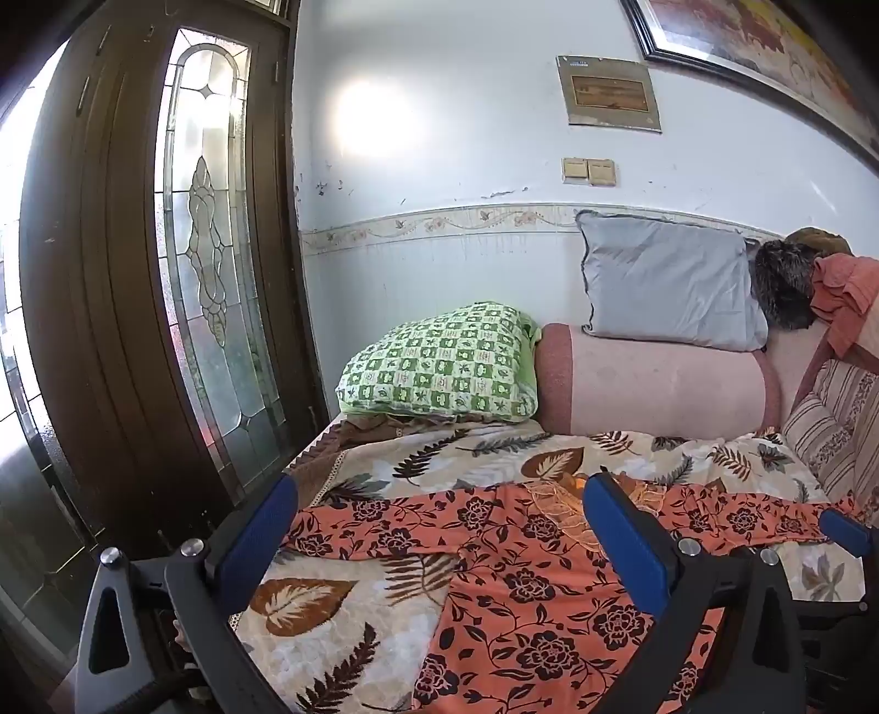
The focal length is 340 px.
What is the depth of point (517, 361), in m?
0.827
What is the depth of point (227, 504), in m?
0.856
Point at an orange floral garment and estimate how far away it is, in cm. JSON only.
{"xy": [538, 628], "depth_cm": 32.4}
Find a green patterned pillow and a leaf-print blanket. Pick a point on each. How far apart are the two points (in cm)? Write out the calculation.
Green patterned pillow: pixel (468, 360), depth ≈ 81.9 cm
Leaf-print blanket: pixel (340, 635), depth ≈ 33.5 cm
Gap in the image plane ≈ 43.4 cm
Depth gap = 81.9 − 33.5 = 48.4 cm
Distance = √(gap in the image plane² + depth gap²) = √(43.4² + 48.4²) = 65.0 cm
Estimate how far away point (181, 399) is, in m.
0.722
